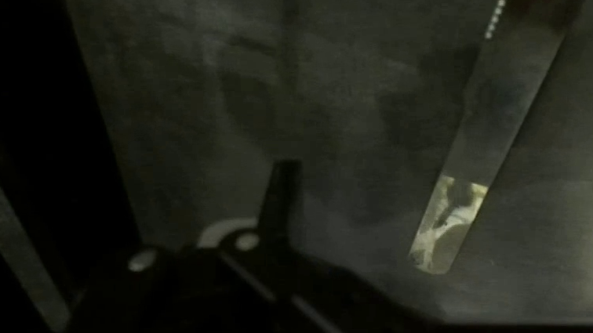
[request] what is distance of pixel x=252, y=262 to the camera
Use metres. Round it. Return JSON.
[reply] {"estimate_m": 0.11}
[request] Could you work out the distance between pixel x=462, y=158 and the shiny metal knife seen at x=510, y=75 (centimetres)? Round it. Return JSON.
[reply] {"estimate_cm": 4}
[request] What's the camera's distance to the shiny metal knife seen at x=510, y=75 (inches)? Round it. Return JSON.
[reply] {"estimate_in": 6}
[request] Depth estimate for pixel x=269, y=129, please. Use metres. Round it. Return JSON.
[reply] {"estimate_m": 0.20}
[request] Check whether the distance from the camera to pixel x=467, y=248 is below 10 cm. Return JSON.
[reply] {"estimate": false}
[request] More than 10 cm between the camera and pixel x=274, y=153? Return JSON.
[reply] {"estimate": true}
